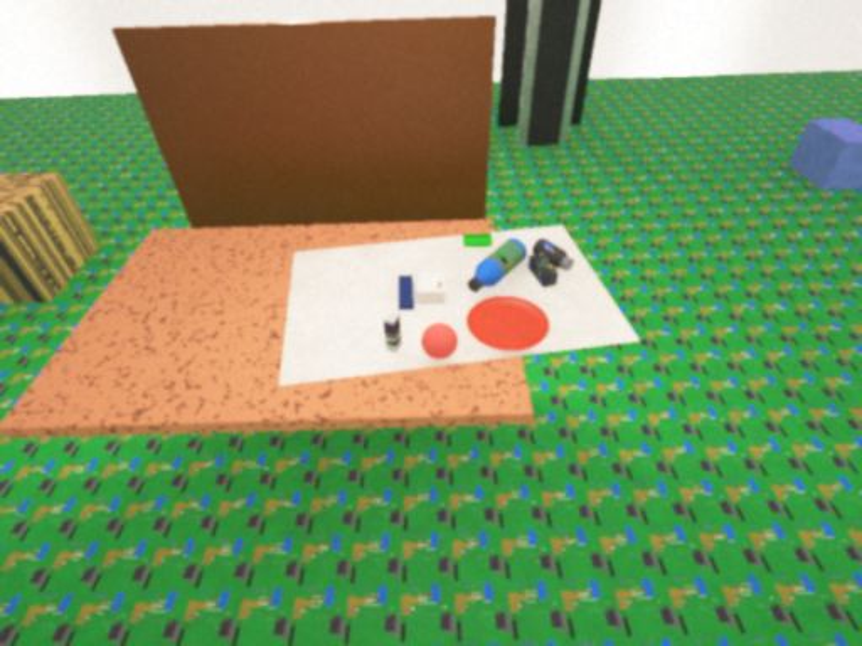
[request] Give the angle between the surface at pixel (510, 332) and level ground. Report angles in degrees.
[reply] approx. 0°
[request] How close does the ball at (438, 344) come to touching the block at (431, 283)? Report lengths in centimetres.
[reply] approx. 11.1 cm
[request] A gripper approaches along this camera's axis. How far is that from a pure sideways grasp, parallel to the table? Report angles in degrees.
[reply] approx. 42°
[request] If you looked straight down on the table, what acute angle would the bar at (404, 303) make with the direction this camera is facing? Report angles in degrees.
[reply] approx. 2°
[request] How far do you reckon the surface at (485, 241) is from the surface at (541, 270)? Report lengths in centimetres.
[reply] approx. 19.5 cm
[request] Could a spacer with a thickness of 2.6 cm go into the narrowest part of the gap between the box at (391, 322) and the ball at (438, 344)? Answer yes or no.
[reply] yes
